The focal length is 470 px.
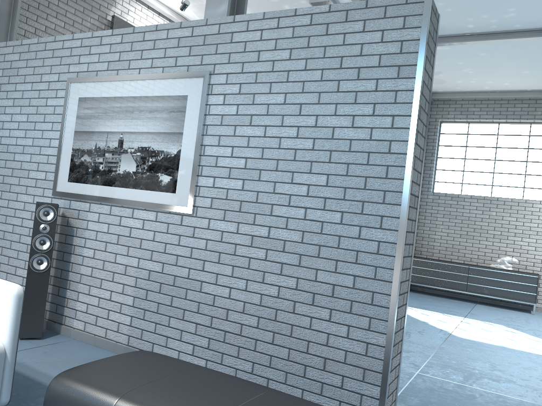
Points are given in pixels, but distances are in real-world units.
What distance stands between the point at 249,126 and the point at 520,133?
777 centimetres

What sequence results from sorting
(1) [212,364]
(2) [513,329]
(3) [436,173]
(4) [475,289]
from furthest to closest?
(3) [436,173] > (4) [475,289] > (2) [513,329] > (1) [212,364]

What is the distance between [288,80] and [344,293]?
138cm

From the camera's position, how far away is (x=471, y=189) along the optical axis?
372 inches

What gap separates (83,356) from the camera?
11.1ft

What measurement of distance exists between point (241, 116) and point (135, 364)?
1.68 meters

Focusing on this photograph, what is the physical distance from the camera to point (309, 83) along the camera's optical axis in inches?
117

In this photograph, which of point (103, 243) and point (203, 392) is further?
point (103, 243)

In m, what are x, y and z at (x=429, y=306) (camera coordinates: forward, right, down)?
(7.69, 2.57, 1.68)

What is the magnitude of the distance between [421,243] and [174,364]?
26.3 ft

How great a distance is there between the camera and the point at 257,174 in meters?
3.09

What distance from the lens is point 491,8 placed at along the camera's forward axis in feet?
19.1

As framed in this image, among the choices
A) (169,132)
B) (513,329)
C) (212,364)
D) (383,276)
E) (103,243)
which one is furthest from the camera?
(513,329)

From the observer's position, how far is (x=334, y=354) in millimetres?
2750

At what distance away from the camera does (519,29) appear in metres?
6.30

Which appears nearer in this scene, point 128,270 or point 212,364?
point 212,364

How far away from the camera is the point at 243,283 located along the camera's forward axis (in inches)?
121

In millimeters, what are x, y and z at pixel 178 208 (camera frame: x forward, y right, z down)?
(3356, -656, 42)

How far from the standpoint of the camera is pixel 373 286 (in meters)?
2.67

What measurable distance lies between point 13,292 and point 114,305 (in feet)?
4.21

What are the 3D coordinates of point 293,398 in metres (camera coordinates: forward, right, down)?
(2.17, 0.10, 0.89)

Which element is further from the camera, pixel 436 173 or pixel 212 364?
pixel 436 173

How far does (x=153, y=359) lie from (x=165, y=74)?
2.06m
